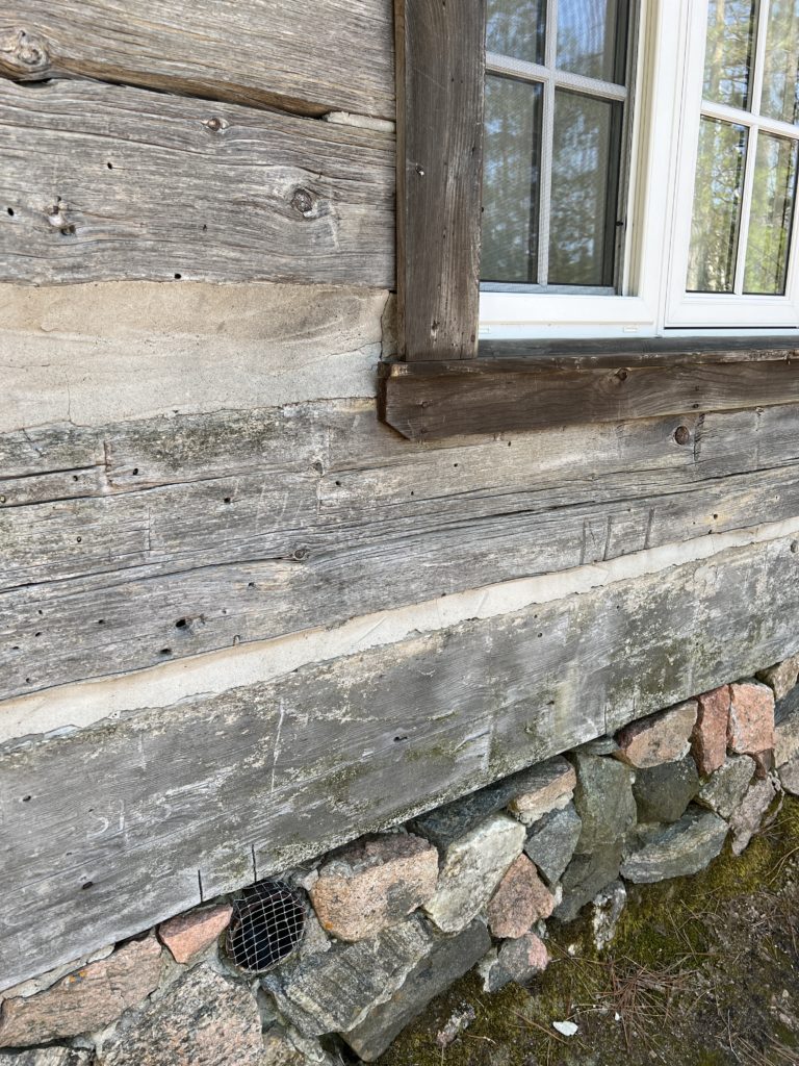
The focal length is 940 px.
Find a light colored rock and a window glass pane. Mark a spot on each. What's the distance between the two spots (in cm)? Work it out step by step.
Light colored rock: pixel (349, 980), depth: about 135.2 cm
Window glass pane: pixel (511, 181), depth: about 143.1 cm
Offset in the image plane: about 120.1 cm
Depth offset = 143.1 - 135.2 = 7.9 cm
Distance = sqrt(offset in the image plane^2 + depth offset^2) = sqrt(120.1^2 + 7.9^2) = 120.4 cm
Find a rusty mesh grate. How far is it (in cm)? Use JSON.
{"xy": [265, 927], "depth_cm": 129.3}
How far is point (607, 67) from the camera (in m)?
1.46
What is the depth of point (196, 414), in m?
1.09
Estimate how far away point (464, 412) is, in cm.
123.3
